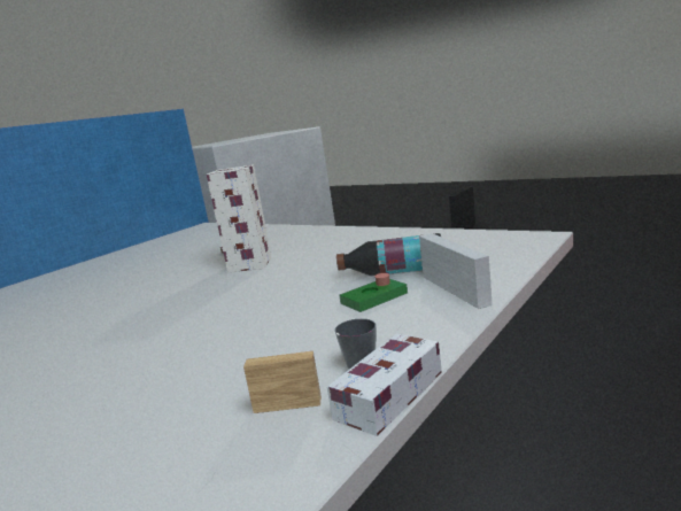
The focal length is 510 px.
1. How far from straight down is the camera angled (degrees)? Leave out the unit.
74
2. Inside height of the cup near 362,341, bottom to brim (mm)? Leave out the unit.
38
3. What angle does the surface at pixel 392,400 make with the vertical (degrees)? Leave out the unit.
0
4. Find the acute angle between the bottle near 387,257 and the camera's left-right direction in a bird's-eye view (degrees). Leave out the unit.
5
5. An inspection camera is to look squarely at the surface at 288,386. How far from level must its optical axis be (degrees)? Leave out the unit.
0
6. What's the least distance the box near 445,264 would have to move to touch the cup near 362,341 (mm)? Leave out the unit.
174
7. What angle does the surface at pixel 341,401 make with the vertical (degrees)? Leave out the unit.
0
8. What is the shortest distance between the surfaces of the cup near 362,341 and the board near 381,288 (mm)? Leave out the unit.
133
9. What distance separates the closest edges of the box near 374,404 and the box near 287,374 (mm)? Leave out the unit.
28
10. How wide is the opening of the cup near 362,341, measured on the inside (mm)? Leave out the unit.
45
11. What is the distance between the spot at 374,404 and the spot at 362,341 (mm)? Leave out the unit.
114
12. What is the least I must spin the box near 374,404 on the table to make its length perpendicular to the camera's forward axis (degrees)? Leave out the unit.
51
